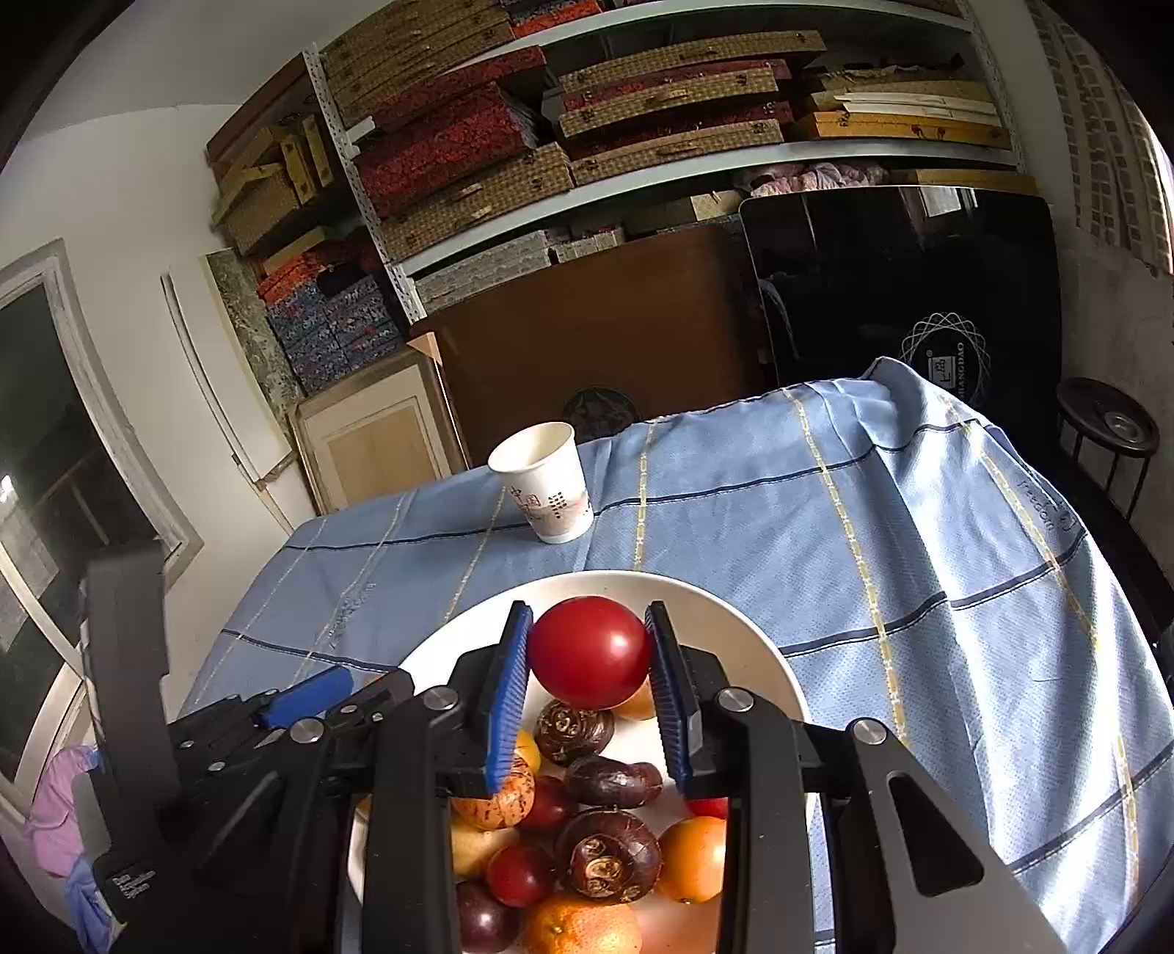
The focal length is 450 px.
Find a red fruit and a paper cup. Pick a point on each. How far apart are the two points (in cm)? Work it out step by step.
Red fruit: at (519, 875), depth ≈ 13.5 cm
Paper cup: at (540, 468), depth ≈ 34.0 cm
Offset across the image ≈ 17.6 cm
Depth offset = 34.0 − 13.5 = 20.5 cm
Total distance = √(offset across the image² + depth offset²) = √(17.6² + 20.5²) = 27.0 cm
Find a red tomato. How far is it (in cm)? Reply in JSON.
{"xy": [588, 650], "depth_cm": 10.5}
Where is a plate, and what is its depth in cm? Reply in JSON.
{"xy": [711, 624], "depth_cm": 23.4}
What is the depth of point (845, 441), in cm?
36.0
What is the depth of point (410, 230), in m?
0.993
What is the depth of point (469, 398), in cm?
123.8
